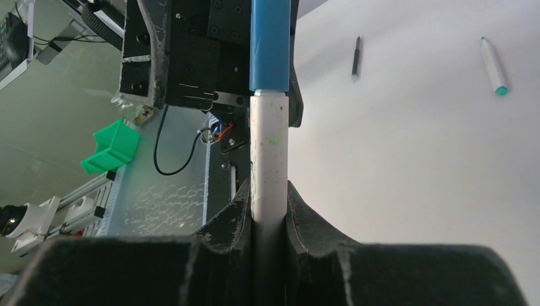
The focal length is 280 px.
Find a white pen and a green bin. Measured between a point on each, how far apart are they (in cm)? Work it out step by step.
White pen: pixel (488, 53), depth ≈ 38.9 cm
Green bin: pixel (117, 138), depth ≈ 79.8 cm
Offset in the image plane ≈ 76.9 cm
Depth offset = 79.8 - 38.9 = 40.9 cm
Total distance = √(offset in the image plane² + depth offset²) = √(76.9² + 40.9²) = 87.1 cm
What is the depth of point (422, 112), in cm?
40.4
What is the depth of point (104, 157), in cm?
79.3
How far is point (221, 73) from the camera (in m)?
0.208
